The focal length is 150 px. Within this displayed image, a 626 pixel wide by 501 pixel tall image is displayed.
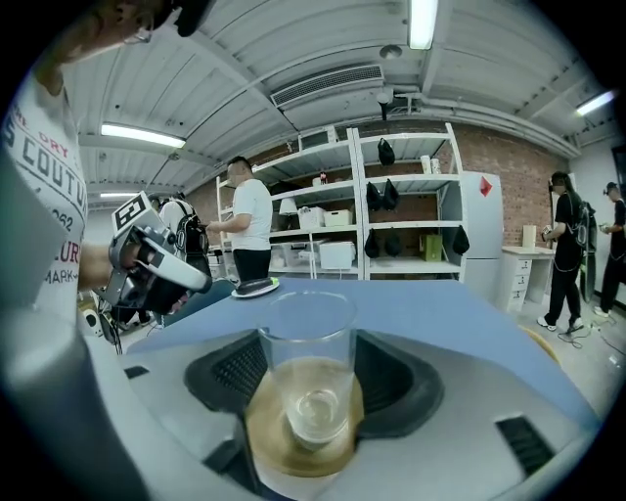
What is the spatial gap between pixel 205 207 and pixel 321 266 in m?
3.121

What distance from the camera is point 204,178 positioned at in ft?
8.456

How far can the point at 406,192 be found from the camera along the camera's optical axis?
1.548 meters

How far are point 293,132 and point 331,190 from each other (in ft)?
4.324

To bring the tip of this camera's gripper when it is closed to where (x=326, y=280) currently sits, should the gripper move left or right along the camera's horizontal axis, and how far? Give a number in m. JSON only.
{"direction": "right", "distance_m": 0.063}

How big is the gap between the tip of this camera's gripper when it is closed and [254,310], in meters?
0.323

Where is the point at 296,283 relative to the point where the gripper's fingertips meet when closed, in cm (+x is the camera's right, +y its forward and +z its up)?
(-5.4, 46.6, -6.0)

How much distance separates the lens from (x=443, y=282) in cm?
41.3

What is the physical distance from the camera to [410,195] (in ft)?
5.120

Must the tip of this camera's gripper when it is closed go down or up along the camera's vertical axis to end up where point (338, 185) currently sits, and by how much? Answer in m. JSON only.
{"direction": "up", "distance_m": 0.704}

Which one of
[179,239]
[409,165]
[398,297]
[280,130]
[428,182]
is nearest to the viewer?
[398,297]

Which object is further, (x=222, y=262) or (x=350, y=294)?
(x=222, y=262)

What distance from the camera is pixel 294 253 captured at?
1.589m

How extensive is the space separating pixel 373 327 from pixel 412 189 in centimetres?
179.4

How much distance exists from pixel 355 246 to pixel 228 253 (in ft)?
5.688

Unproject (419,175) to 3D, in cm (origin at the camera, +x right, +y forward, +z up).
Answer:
(92.6, 102.4, 68.5)

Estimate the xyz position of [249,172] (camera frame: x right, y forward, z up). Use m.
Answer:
(-0.528, 1.101, 0.695)

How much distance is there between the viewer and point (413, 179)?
1.054 m

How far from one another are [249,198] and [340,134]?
1.703 metres

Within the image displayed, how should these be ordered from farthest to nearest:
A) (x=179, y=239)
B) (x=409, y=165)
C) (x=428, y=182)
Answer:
(x=409, y=165)
(x=428, y=182)
(x=179, y=239)

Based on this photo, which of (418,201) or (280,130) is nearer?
(418,201)

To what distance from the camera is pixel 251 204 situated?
0.937 metres

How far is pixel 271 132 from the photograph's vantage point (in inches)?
80.22

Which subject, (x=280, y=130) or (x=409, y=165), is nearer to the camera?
(x=409, y=165)

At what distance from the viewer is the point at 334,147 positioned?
1.246 metres

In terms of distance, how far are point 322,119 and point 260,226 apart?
175.7cm

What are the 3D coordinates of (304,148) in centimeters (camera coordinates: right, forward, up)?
(-8.4, 142.1, 117.6)
